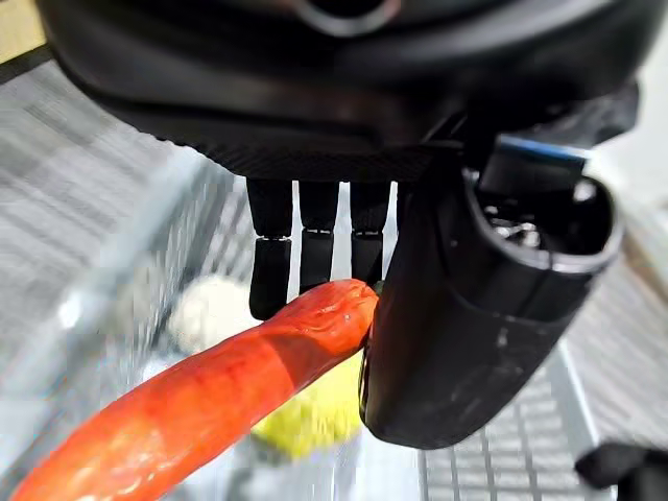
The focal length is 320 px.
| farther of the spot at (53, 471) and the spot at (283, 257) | spot at (283, 257) |
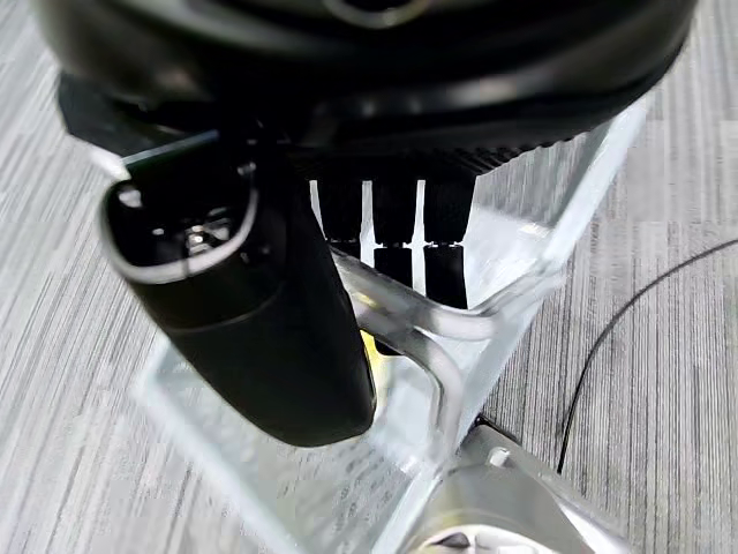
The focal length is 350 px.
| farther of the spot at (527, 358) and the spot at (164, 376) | spot at (527, 358) |
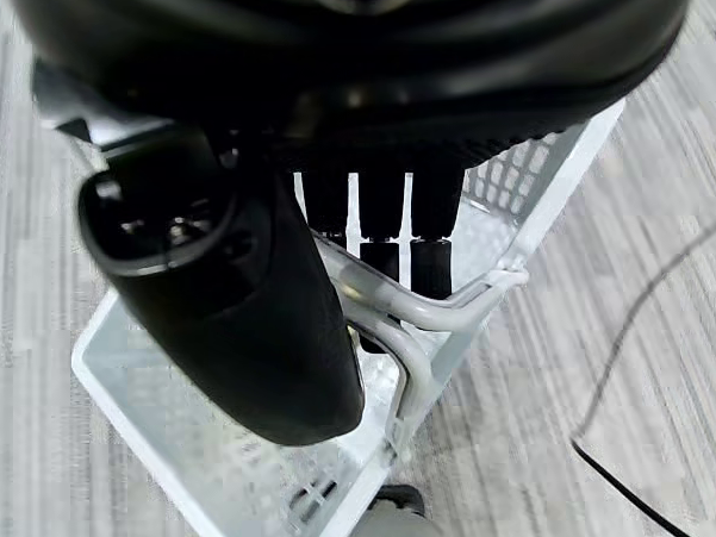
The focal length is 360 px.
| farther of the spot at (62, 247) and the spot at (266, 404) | spot at (62, 247) |
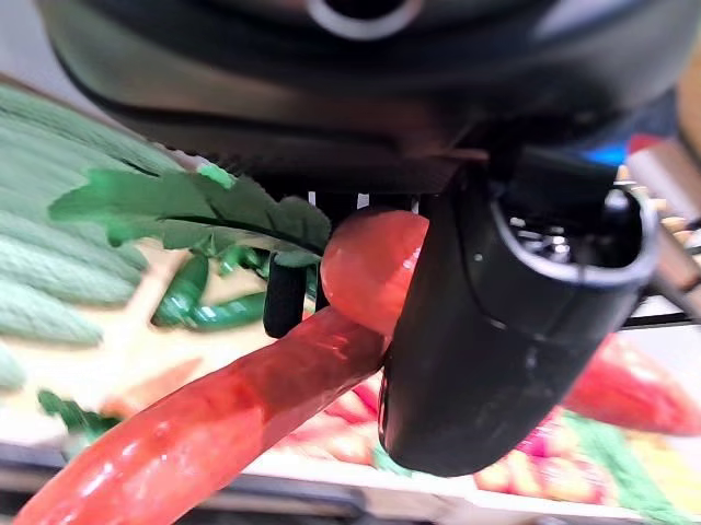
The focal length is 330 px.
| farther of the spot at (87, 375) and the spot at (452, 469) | spot at (87, 375) |
